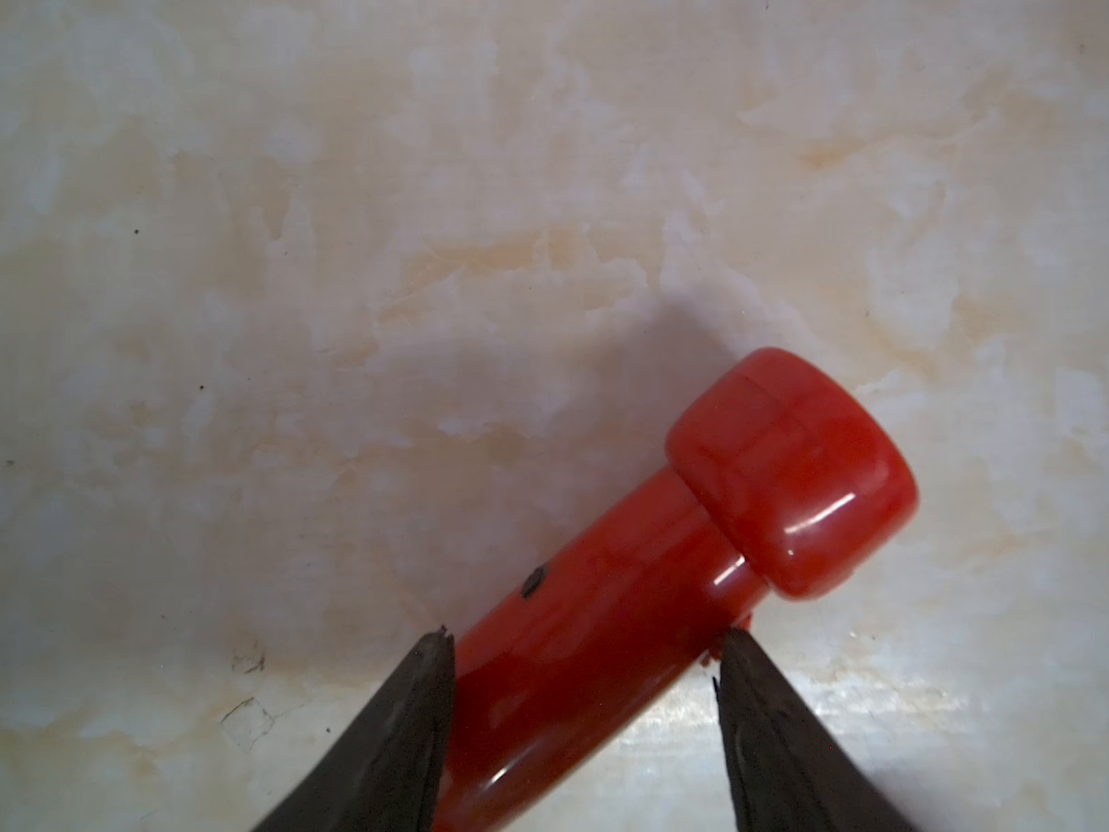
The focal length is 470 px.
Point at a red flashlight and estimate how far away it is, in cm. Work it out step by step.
Pixel: (783, 489)
Opposite edges: (438, 798), (860, 406)
Size in the image = √((860 − 438)² + (798 − 406)²) = 576 px
Actual size ≈ 10.3 cm
Depth = focal length × actual size / size in the image = 470 × 10.3 / 576 = 8.4 cm
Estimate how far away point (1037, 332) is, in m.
0.123
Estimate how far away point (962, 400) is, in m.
0.123
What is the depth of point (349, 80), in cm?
13.4
